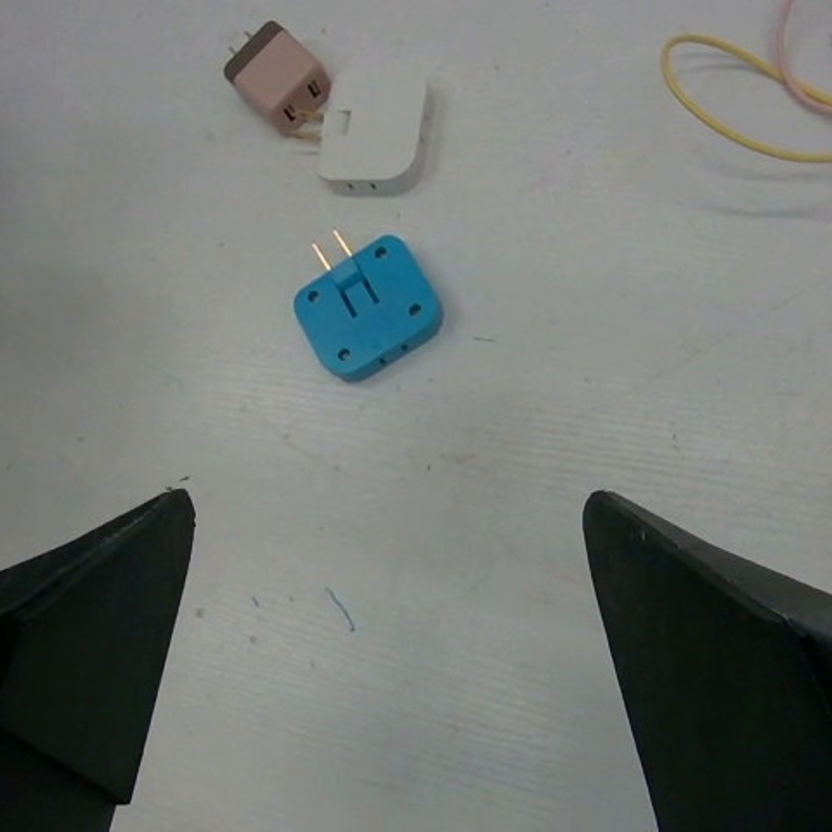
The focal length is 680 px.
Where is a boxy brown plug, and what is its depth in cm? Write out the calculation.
Location: (279, 78)
Edge pixels: (244, 42), (313, 111)
Apparent size = √((313 - 244)² + (111 - 42)²) = 98 px
Physical size ≈ 5.1 cm
Depth = focal length · physical size / apparent size = 680 · 5.1 / 98 = 35.4 cm
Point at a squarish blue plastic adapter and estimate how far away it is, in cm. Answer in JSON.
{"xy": [366, 311], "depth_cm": 32.8}
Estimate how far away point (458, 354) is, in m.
0.327
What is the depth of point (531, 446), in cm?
30.9
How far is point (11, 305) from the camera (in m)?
0.413
